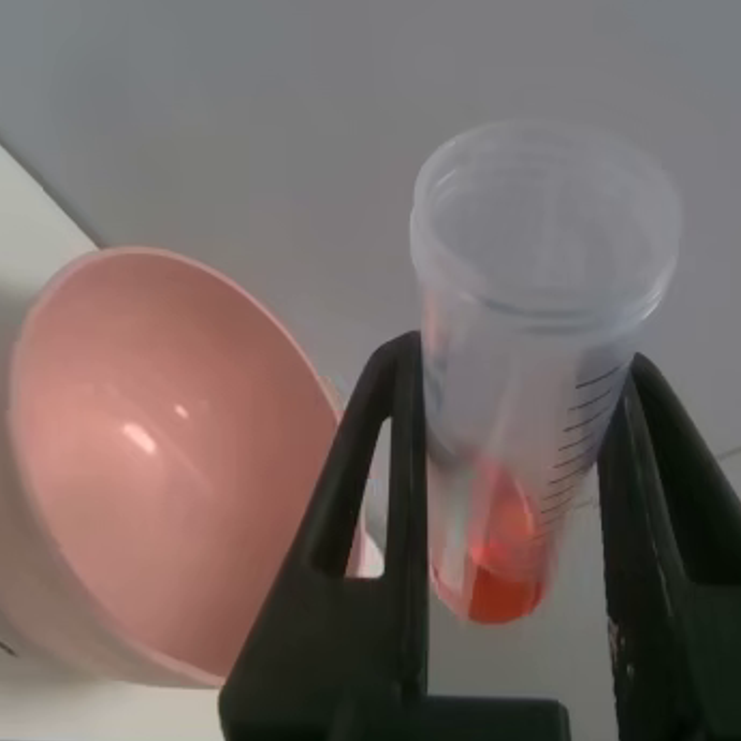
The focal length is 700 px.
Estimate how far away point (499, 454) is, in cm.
10.8
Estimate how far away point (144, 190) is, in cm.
30.1
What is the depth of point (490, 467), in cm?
11.1
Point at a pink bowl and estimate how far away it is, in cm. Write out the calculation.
Location: (138, 480)
Opposite edges: (48, 648), (225, 280)
Apparent size = sqrt((225 - 48)^2 + (648 - 280)^2) = 408 px
Physical size ≈ 13.8 cm
Depth = focal length * physical size / apparent size = 700 * 13.8 / 408 = 23.7 cm
